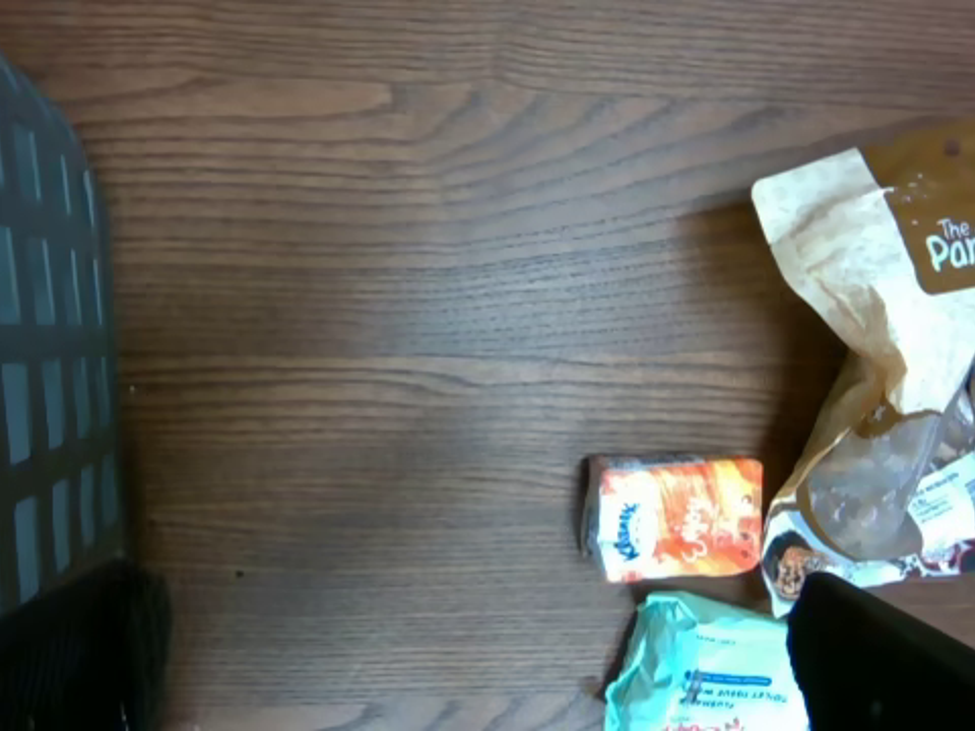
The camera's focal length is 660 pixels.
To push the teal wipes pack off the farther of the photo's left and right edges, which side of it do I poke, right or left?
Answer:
right
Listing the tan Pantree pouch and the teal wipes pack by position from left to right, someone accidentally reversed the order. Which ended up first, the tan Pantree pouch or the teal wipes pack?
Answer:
the tan Pantree pouch
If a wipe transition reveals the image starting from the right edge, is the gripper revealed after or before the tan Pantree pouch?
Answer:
after
